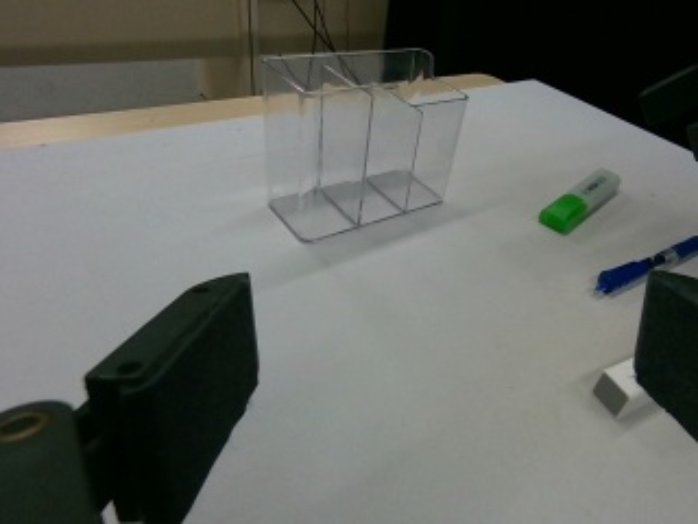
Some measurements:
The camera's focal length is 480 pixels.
### How wide is the organizer, so I know how far to open the claw (centimeters)?
13.2 centimeters

